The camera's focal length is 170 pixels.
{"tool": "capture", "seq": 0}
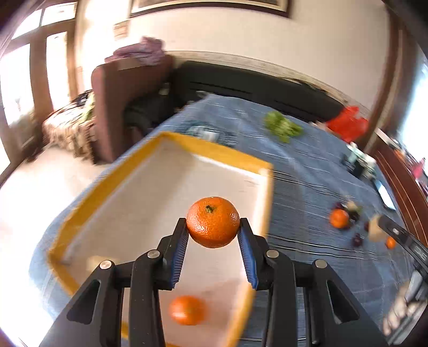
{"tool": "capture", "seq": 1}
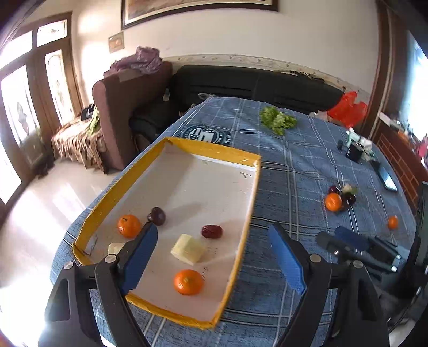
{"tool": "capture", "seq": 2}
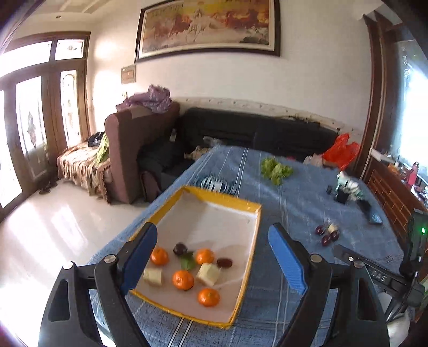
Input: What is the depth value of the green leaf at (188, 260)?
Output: 292mm
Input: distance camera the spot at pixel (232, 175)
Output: 618mm
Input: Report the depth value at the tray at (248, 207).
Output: 429mm
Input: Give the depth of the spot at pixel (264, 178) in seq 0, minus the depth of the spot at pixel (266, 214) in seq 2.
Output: -145mm
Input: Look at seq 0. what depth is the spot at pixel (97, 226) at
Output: 186mm
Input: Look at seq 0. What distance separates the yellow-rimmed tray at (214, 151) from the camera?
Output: 320mm
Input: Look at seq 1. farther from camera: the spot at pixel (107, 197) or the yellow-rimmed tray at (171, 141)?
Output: The yellow-rimmed tray at (171, 141)
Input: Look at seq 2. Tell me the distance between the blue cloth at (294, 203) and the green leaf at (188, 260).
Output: 377mm
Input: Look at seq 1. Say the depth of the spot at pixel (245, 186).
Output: 318mm
